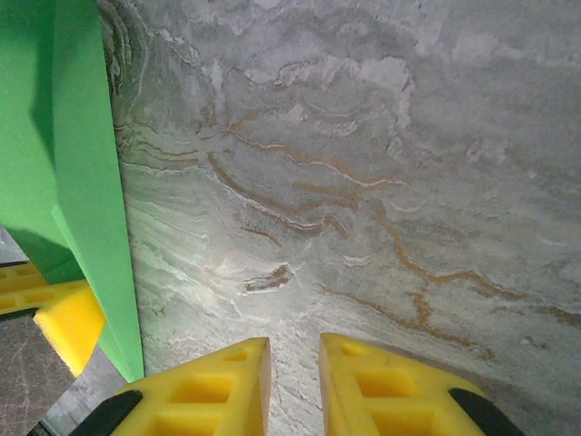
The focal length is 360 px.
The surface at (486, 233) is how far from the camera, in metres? 0.077m
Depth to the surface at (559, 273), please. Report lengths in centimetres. 7.0cm
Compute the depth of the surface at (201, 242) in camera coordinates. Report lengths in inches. 5.6in
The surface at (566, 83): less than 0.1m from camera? Yep
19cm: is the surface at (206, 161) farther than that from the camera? Nope
